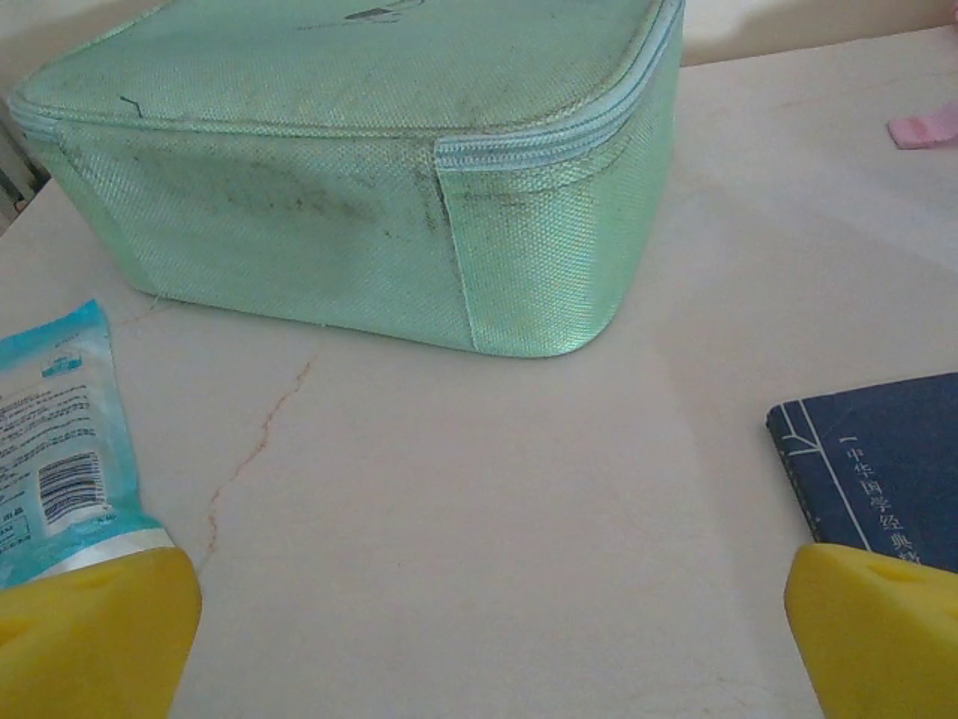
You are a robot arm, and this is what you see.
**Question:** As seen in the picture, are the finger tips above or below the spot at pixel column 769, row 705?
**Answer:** above

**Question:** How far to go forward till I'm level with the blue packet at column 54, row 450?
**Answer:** 10.3 cm

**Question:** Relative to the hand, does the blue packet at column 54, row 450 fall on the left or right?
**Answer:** left

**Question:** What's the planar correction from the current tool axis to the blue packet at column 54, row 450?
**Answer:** left by 15.4 cm, down by 4.8 cm

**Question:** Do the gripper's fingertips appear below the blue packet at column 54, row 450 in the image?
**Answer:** yes

